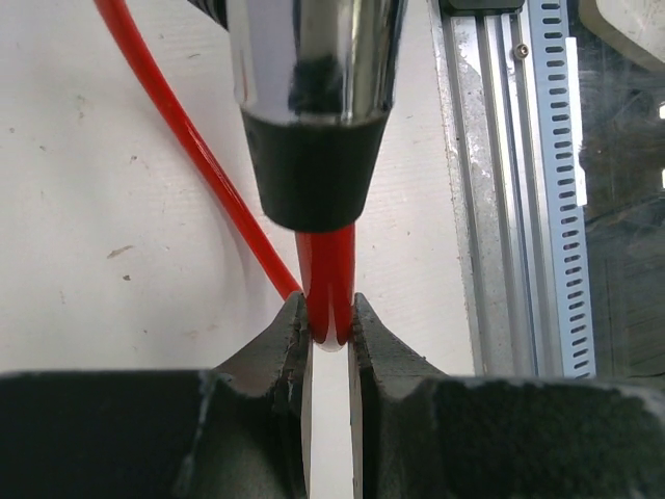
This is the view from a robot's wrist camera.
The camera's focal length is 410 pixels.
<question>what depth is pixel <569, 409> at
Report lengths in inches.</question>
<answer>approx. 1.3 inches</answer>
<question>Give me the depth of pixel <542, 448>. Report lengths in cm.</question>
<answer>approx. 3.0 centimeters</answer>
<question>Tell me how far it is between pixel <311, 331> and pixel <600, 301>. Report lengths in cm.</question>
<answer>approx. 34.5 centimeters</answer>
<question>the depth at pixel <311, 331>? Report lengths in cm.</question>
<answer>approx. 12.2 centimeters</answer>
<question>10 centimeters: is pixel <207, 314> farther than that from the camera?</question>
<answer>yes</answer>
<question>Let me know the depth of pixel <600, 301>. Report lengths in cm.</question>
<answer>approx. 36.3 centimeters</answer>
